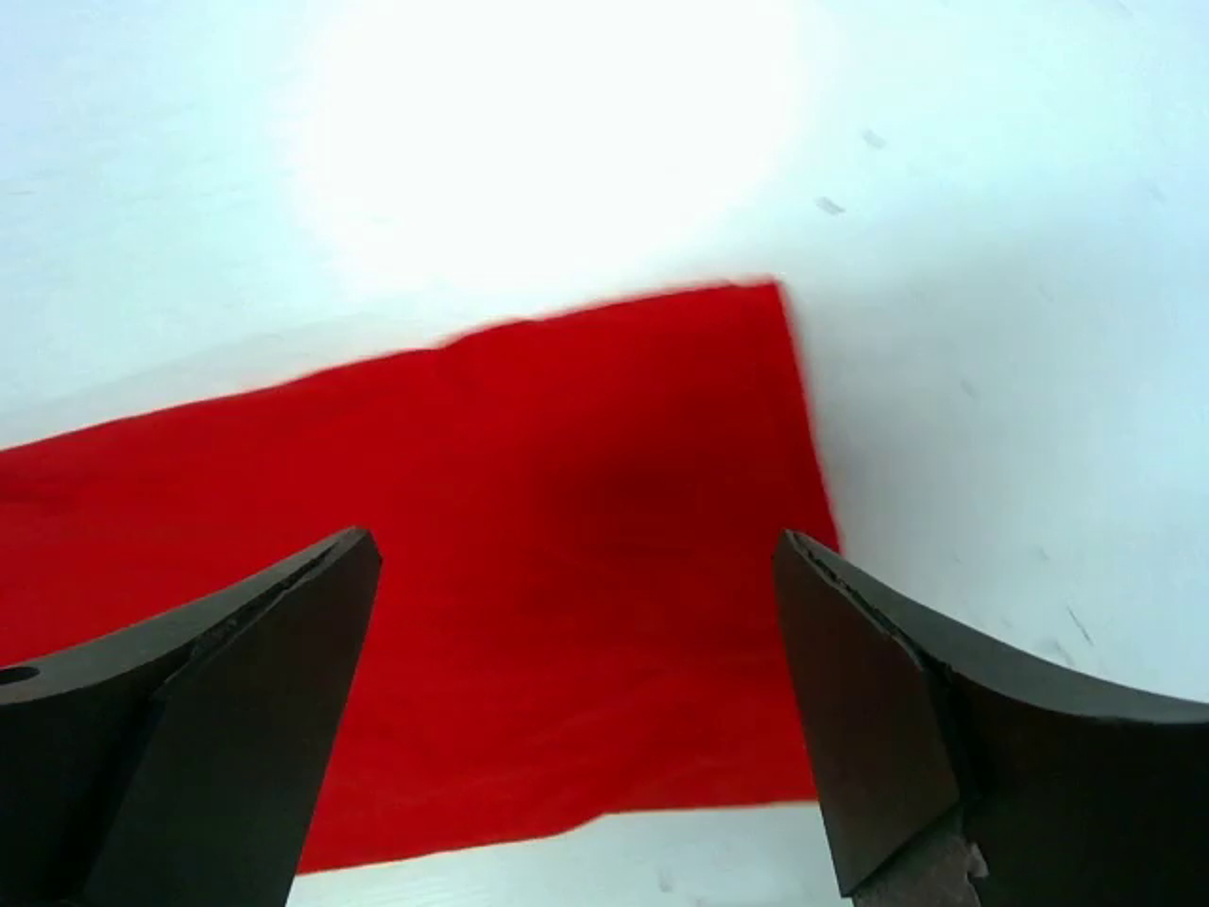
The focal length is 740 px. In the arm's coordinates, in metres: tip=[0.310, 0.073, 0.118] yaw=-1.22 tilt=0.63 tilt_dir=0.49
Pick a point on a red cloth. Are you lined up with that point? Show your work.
Red cloth: pixel (577, 482)
Spot straight below the gripper: (617, 431)
Error right in the picture ≈ -0.013 m
Error up in the picture ≈ -0.019 m
Picture right, in the arm's axes = (cos(yaw), sin(yaw)) = (cos(-1.22), sin(-1.22)) = (0.344, -0.939)
Picture up, in the arm's axes = (-sin(yaw), cos(yaw)) = (0.939, 0.344)
Move = error right · picture right + error up · picture up = -0.013 · (0.344, -0.939) + (-0.019) · (0.939, 0.344) = (-0.022, 0.006) m
Target = tip + move = (0.310, 0.073) + (-0.022, 0.006) = (0.288, 0.079) m
Distance to move = √((-0.022)² + 0.006²) = 0.023 m
Lined up (within 0.02 m)? 0.023 ≥ 0.02, so no
